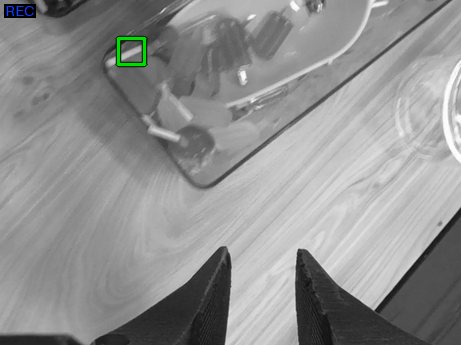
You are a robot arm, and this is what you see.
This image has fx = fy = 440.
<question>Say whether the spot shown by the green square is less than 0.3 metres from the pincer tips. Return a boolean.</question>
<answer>true</answer>
